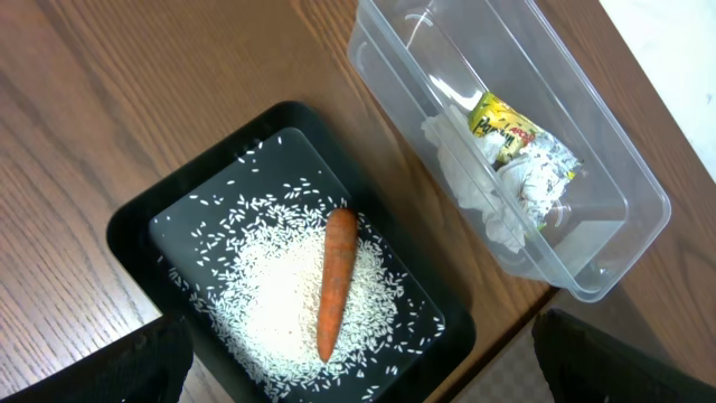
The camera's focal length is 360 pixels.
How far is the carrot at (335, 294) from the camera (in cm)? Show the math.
Real size ≈ 12.7 cm
Endpoints: (330, 355), (343, 208)
Size in pixels = √((343 − 330)² + (355 − 208)²) = 148 px
Depth = focal length × real size / size in pixels = 360 × 12.7 / 148 = 30.9 cm
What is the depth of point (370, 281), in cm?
33.8
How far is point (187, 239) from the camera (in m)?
0.305
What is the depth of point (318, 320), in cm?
31.2
